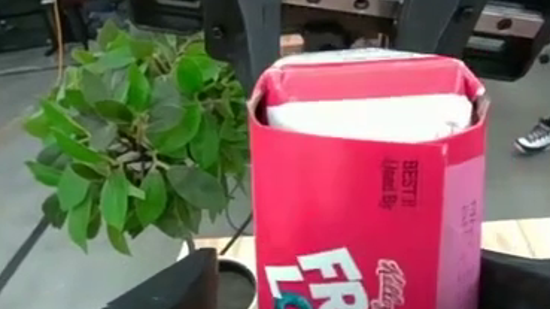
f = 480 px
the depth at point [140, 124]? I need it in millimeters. approximately 351 millimetres
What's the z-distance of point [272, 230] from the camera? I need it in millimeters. approximately 83 millimetres
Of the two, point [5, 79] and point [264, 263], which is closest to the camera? point [264, 263]
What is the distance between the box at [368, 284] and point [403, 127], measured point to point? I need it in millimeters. approximately 27 millimetres
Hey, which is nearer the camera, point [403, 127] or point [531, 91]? point [403, 127]
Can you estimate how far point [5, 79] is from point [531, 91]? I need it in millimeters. approximately 4529 millimetres
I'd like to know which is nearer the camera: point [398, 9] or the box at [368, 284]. the box at [368, 284]
